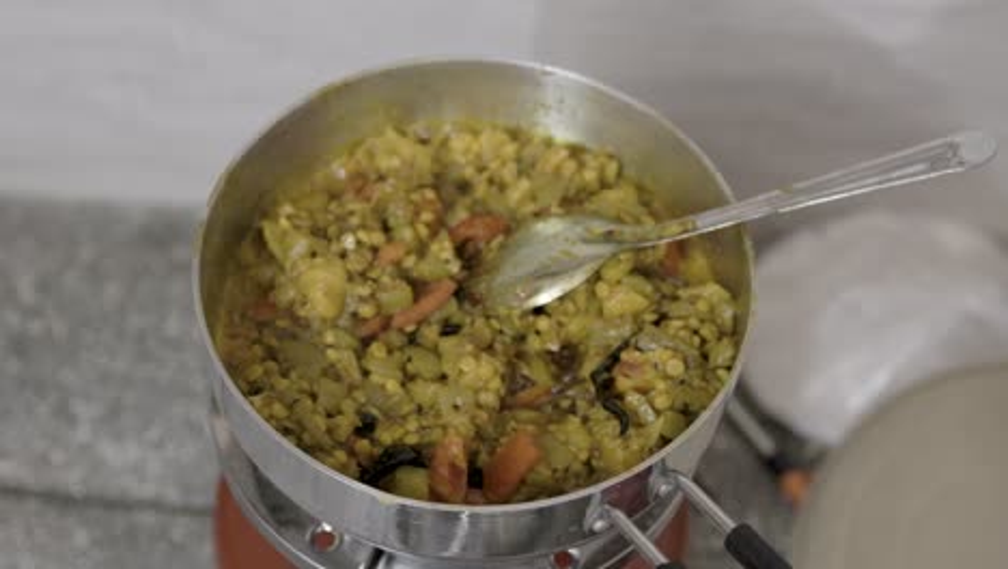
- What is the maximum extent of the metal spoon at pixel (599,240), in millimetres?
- 183 millimetres.
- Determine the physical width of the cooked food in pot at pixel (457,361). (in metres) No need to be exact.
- 0.17 metres.
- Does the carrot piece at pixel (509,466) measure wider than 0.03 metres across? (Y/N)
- N.
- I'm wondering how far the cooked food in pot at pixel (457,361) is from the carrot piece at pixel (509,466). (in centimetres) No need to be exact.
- 4 centimetres.
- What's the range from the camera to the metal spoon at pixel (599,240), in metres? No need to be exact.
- 0.70 metres.
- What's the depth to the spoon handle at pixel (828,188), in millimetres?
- 673 millimetres.
